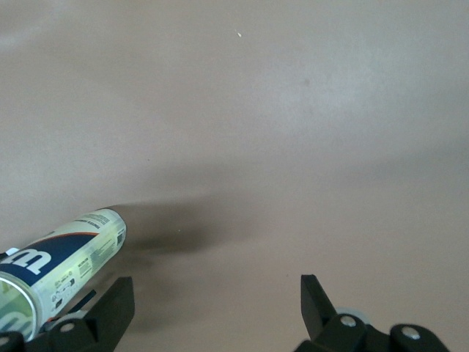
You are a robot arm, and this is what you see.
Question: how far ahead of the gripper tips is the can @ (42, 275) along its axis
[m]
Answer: about 0.087 meters

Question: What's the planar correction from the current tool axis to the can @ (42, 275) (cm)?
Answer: 16.2 centimeters left / 3.9 centimeters down

